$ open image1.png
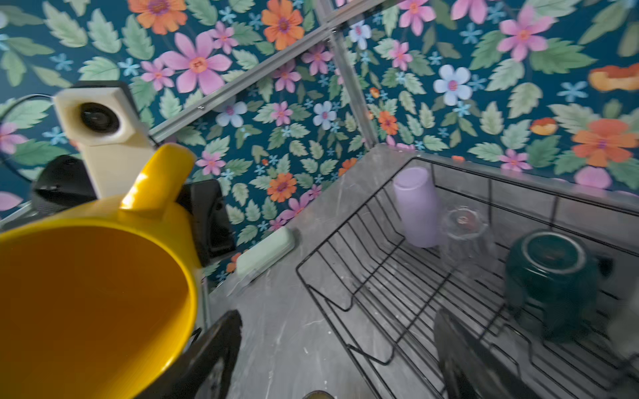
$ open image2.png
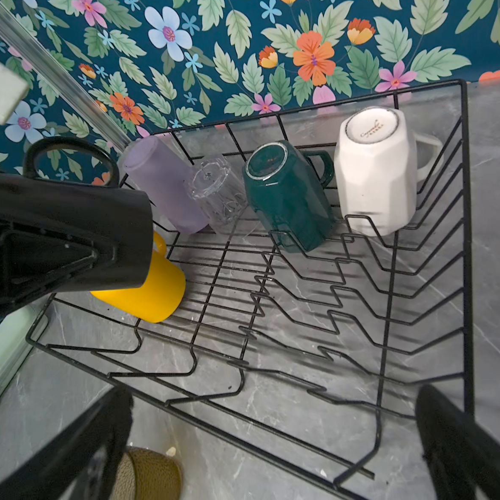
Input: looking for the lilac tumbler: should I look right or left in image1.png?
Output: right
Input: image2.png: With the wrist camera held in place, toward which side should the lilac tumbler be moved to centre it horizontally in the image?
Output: right
